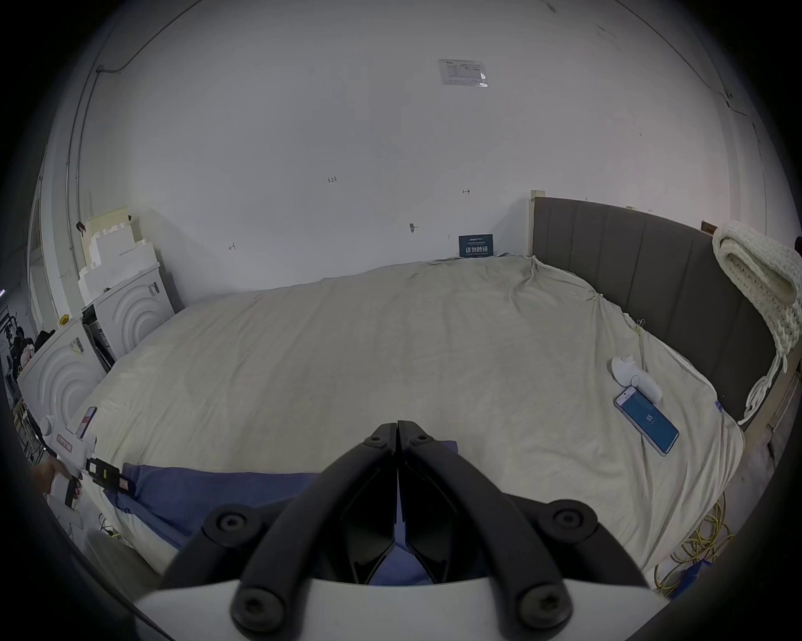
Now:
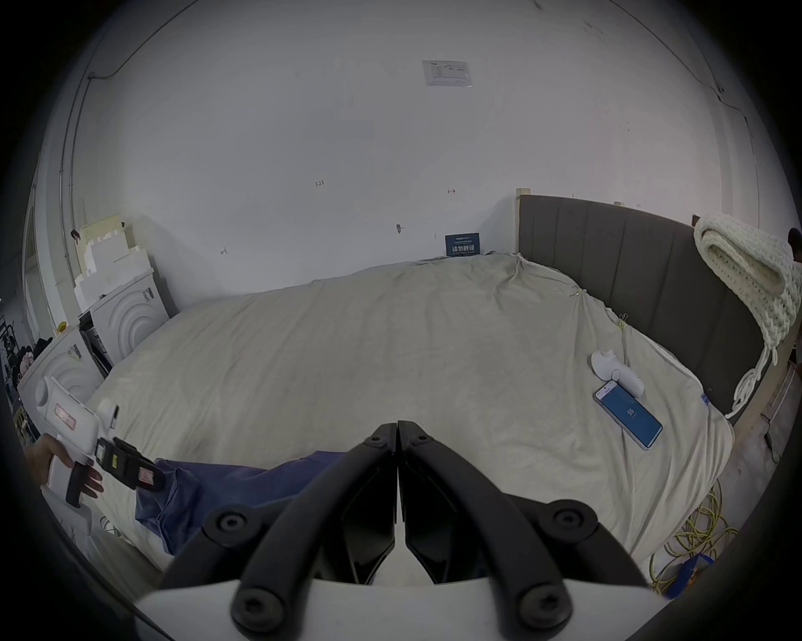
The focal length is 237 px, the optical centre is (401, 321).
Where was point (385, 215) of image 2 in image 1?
[398, 213]
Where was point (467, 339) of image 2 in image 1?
[486, 342]
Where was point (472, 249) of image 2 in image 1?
[486, 250]
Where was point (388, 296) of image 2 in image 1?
[402, 296]
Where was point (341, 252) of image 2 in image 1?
[353, 250]
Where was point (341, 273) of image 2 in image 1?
[352, 272]
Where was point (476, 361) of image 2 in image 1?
[498, 364]
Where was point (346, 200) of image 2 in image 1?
[359, 198]
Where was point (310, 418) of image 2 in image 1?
[325, 422]
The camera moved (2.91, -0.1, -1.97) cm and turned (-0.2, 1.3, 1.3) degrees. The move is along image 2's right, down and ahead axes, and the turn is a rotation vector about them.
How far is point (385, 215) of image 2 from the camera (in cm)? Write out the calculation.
Match in image 1: (398, 213)
Lens distortion: small
Corrected for the turn = (398, 213) rotated by (0.2, -1.3, -1.3) degrees = (390, 212)
Disparity in x = 390 - 385 = 5 px, too small to triangulate
Estimated depth ≈ 105.7 cm
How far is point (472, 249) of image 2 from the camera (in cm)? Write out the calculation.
Match in image 1: (486, 250)
Lens distortion: small
Corrected for the turn = (486, 250) rotated by (0.2, -1.3, -1.3) degrees = (478, 248)
Disparity in x = 478 - 472 = 6 px, too small to triangulate
Estimated depth ≈ 115.7 cm
